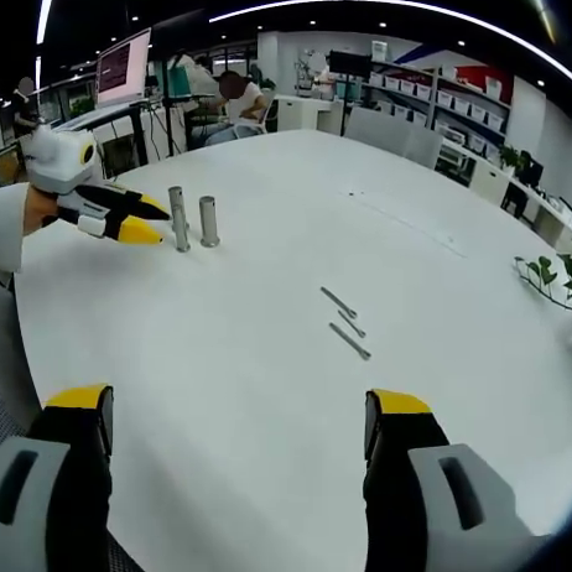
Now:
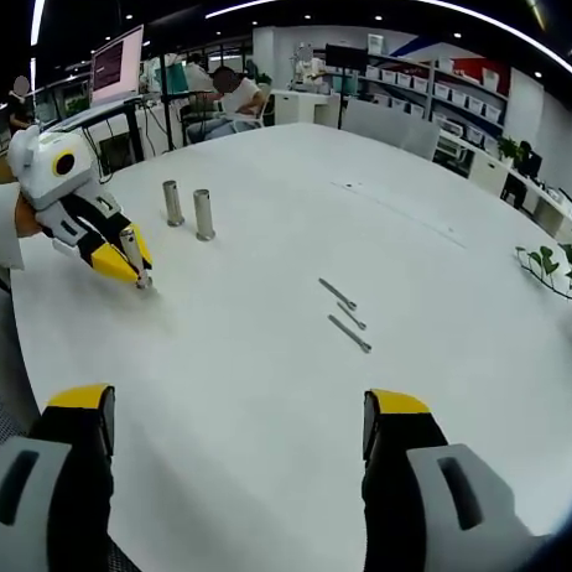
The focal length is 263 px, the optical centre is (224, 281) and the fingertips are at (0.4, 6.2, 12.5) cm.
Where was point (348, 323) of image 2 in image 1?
[349, 331]
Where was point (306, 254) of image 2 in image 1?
[308, 261]
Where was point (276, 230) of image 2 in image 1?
[280, 238]
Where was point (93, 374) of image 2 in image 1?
[93, 374]
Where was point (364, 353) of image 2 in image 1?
[363, 360]
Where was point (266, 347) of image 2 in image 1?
[269, 353]
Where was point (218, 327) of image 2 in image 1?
[222, 332]
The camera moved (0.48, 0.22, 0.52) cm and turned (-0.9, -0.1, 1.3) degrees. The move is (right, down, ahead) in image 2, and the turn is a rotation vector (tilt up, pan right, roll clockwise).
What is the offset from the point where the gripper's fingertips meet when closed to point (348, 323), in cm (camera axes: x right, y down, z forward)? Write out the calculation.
In image 1: (349, 331)
Lens distortion: too large to triangulate
Estimated depth ≈ 23.0 cm
Right of the camera ≈ 11.9 cm
Down from the camera ≈ 4.1 cm
From the fingertips = (right, down, depth) - fingertips = (11.9, 4.1, 23.0) - (0.4, 6.2, 12.5) = (11.5, -2.1, 10.5) cm
Between the fingers? no
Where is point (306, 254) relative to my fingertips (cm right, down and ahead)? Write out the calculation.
In image 1: (308, 261)
Lens distortion: small
With the camera's turn undone = (308, 261) rotated by (0.9, 0.1, -1.3) degrees = (308, 255)
Disparity in x = 308 - 306 = 2 px, too small to triangulate
Estimated depth ≈ 30.8 cm
Right of the camera ≈ 9.9 cm
Down from the camera ≈ -3.2 cm
From the fingertips = (right, down, depth) - fingertips = (9.9, -3.2, 30.8) - (0.4, 6.2, 12.5) = (9.5, -9.4, 18.3) cm
Between the fingers? no
